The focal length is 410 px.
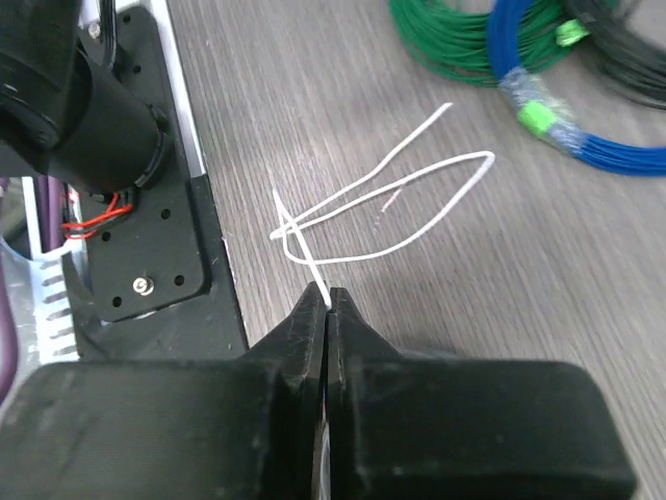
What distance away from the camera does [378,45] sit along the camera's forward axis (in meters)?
0.235

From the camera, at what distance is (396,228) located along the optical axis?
0.215 m

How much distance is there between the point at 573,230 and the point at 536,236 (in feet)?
0.057

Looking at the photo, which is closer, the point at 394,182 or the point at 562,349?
the point at 562,349

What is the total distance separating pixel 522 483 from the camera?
2.9 centimetres

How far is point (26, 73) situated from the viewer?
13.7cm

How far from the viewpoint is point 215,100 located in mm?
251

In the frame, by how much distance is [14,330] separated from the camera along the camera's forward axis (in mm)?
230

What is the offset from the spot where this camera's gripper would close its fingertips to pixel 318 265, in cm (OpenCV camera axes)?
(-0.6, -1.0, 7.1)

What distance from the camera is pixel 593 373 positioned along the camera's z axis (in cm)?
18.5

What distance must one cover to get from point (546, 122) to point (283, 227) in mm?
143

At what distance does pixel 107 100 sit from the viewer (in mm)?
197

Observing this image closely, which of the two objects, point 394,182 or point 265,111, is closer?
point 394,182

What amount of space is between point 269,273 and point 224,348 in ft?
0.154

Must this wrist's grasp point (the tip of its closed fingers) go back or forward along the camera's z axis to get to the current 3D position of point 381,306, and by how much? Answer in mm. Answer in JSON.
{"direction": "forward", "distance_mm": 60}

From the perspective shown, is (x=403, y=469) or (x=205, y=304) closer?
(x=403, y=469)

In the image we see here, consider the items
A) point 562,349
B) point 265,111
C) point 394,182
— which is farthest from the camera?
point 265,111

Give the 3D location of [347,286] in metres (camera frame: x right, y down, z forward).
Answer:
(0.007, 0.020, 0.215)

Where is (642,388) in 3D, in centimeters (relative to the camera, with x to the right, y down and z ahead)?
(13.8, 6.2, 18.0)

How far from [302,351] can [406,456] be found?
58 millimetres

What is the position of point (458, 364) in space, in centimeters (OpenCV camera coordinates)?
(1.1, 1.0, 3.5)

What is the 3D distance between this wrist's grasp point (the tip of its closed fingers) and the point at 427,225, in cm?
8.6

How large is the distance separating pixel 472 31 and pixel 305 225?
13.7 cm

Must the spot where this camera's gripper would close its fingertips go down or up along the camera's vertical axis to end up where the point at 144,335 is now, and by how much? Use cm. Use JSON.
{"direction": "down", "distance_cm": 3.1}

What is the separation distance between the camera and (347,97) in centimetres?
23.4

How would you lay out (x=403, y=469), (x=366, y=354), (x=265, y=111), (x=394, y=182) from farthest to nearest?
(x=265, y=111), (x=394, y=182), (x=366, y=354), (x=403, y=469)

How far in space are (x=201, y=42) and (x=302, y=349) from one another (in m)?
0.245
